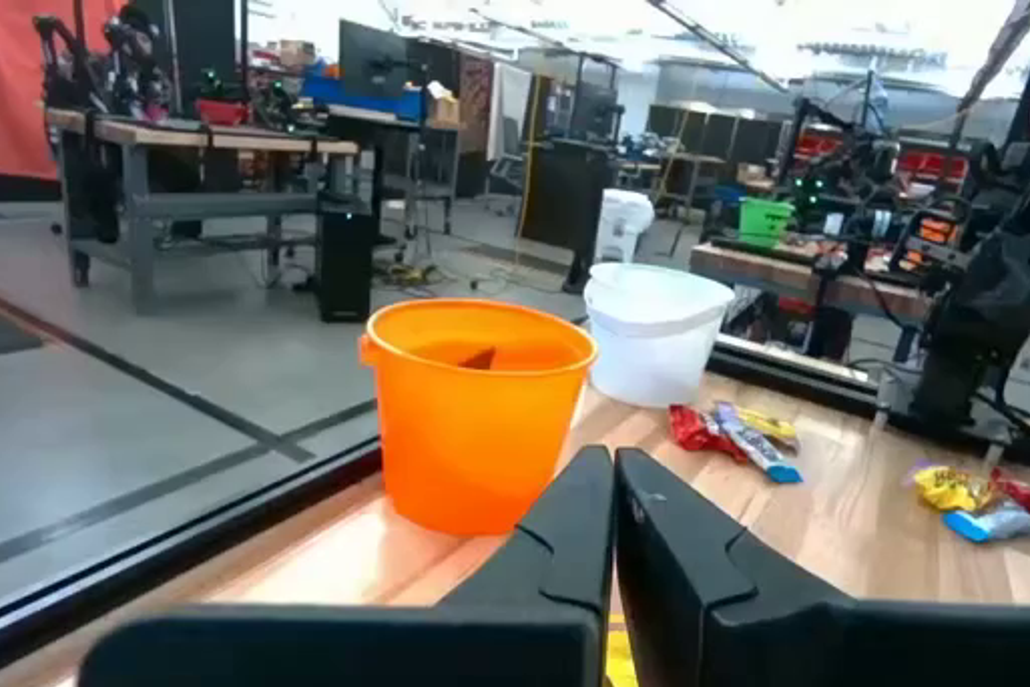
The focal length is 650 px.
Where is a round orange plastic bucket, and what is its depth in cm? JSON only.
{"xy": [470, 452], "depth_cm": 37.1}
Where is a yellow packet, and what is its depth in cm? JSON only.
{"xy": [952, 491], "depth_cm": 52.6}
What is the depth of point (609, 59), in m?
4.888
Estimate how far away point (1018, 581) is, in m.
0.445
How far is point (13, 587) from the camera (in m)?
1.419
